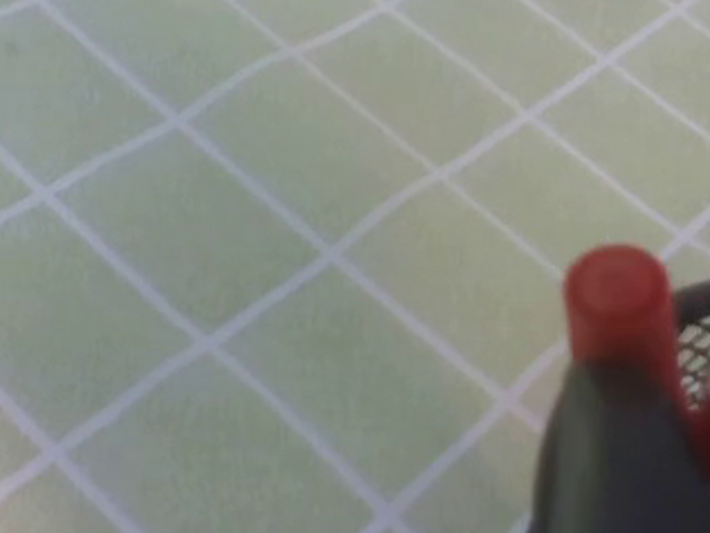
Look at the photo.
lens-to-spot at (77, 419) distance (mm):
243
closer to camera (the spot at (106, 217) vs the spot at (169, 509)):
spot at (169, 509)
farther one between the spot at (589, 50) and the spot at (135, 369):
spot at (589, 50)
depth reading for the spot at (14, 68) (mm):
292
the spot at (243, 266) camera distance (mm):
277
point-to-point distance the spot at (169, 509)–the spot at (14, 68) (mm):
110
